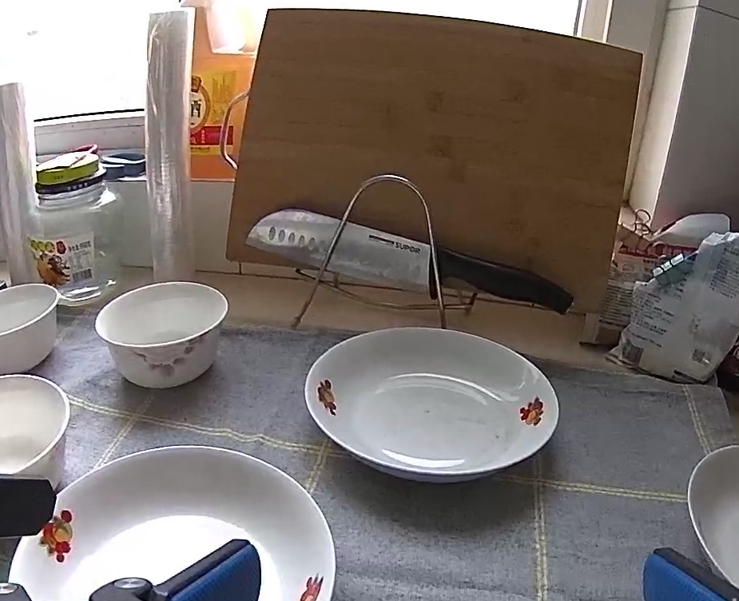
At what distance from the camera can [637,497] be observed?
1.205 ft

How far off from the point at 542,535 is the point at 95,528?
0.278 m

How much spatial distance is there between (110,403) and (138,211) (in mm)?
295

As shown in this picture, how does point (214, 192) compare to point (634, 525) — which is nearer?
point (634, 525)

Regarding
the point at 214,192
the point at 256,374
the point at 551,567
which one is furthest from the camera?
the point at 214,192

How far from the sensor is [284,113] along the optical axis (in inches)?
21.43

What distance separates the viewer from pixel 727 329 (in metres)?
0.464

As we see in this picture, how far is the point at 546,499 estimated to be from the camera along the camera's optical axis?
0.367 m

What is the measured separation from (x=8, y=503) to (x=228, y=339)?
397mm

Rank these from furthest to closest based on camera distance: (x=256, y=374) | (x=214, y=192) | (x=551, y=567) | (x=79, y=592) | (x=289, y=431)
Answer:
(x=214, y=192)
(x=256, y=374)
(x=289, y=431)
(x=551, y=567)
(x=79, y=592)

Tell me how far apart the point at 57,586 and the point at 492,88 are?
507mm

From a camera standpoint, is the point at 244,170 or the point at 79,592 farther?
the point at 244,170

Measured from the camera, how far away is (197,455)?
1.148 feet

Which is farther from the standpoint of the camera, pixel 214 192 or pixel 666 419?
pixel 214 192

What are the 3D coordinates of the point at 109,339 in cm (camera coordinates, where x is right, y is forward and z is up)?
(-20.2, 43.1, -2.2)

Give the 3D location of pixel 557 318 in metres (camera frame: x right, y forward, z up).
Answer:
(0.200, 0.616, -0.016)

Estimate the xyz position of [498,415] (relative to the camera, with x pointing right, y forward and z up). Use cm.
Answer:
(9.9, 44.2, -8.7)

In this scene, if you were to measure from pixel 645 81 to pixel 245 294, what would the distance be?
0.504m

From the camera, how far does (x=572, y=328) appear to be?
0.592 m

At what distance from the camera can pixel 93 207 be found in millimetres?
591

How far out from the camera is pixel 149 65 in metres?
0.528

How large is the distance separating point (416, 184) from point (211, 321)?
215 millimetres

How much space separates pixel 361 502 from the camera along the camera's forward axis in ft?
1.188
